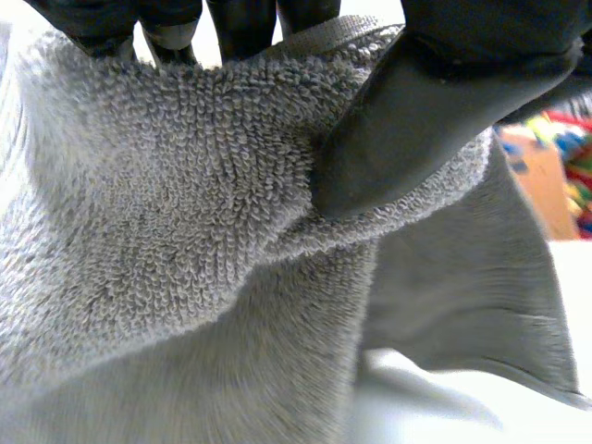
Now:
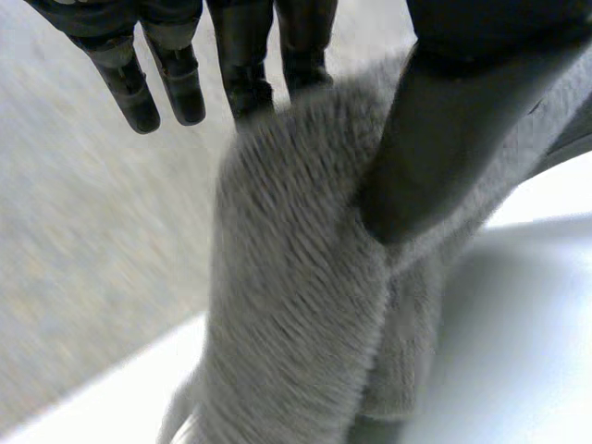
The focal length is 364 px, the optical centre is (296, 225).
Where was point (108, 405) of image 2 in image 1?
out of view
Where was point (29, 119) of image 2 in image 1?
out of view
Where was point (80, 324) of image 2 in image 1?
out of view
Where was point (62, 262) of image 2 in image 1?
out of view
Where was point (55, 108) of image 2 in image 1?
out of view
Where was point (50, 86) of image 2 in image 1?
out of view
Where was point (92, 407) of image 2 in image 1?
out of view
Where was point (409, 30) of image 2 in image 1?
hidden
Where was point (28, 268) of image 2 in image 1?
out of view
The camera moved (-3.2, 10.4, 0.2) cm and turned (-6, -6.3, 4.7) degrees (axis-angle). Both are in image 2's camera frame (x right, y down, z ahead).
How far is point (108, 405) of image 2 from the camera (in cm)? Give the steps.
Same point in image 1: out of view, so can't triangulate
Depth by eye ≈ 45.4 cm
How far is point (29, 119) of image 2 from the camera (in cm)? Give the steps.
Same point in image 1: out of view, so can't triangulate
Depth by eye ≈ 53.5 cm
